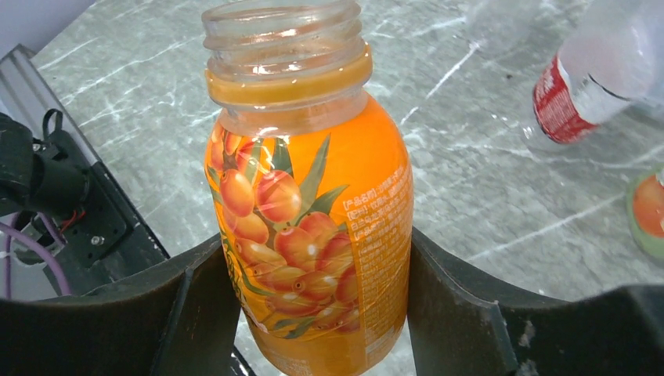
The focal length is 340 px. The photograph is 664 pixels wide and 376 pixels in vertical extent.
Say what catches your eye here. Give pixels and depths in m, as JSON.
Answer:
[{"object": "uncapped orange bottle", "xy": [309, 196], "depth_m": 0.075}]

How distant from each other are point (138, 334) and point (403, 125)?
34.6 cm

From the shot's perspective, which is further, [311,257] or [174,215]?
[174,215]

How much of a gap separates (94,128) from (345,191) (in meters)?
0.519

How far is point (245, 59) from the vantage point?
2.94 inches

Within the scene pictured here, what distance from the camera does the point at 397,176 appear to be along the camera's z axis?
8.6cm

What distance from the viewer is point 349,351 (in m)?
0.106

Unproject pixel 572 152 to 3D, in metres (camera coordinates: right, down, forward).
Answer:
(0.234, -0.034, 0.336)

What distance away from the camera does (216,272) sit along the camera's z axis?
0.104 metres

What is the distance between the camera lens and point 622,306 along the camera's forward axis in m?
0.036

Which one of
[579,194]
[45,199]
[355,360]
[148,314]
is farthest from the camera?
[45,199]

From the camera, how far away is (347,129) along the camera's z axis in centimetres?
8.0

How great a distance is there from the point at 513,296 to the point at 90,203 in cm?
48.6

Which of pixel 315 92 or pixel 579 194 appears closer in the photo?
pixel 315 92

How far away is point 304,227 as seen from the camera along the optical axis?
7.7 centimetres

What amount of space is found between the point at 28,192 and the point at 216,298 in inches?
14.38

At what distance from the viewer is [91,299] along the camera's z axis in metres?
0.064

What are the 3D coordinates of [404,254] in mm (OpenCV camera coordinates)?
(20, 20, 100)
